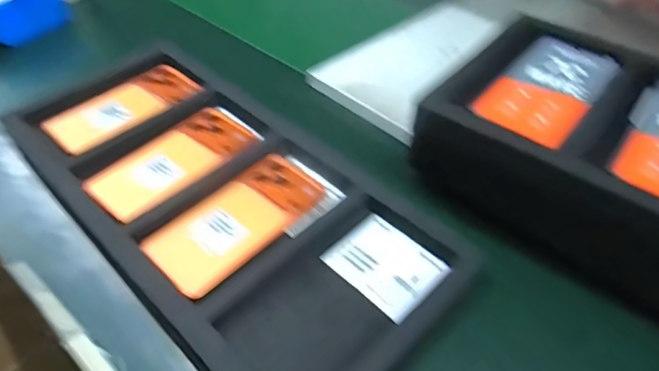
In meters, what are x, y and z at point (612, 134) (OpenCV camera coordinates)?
(0.233, -0.042, 0.404)

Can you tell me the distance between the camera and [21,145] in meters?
0.514

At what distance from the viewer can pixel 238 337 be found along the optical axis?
37.3 centimetres

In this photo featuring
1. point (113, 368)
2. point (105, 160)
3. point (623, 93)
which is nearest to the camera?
point (113, 368)

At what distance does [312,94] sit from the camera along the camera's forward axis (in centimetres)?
62.2

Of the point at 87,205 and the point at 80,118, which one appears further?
the point at 80,118

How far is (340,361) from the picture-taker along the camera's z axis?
1.158 ft

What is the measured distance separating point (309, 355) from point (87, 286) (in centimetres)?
21.1

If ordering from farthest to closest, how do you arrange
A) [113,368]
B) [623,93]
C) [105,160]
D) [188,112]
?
[188,112]
[105,160]
[623,93]
[113,368]

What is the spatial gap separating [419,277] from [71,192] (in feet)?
1.101

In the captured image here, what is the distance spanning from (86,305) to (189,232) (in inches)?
4.02

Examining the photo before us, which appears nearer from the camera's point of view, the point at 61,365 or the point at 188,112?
the point at 188,112

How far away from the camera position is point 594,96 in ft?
1.452

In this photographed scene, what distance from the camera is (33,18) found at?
2.227 feet

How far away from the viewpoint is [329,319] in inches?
15.13

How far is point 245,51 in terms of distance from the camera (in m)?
0.677

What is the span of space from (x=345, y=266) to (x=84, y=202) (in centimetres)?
25.4

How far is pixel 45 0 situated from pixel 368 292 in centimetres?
61.3

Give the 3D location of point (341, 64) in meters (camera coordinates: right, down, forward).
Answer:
(0.015, -0.155, 0.627)

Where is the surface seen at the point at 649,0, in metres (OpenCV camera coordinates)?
(0.479, -0.276, 0.733)

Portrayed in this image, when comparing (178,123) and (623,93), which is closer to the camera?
(623,93)

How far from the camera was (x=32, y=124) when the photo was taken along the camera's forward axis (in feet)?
1.729

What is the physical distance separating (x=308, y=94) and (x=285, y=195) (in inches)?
7.86
